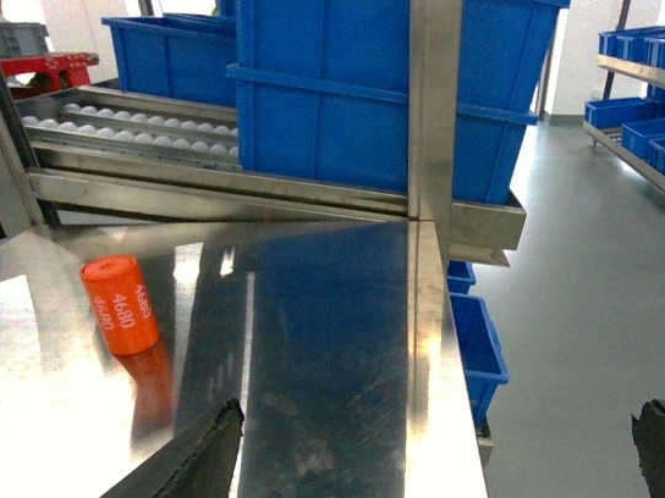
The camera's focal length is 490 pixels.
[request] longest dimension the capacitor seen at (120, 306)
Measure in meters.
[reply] 0.091
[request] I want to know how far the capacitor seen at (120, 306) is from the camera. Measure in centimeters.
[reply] 42.5
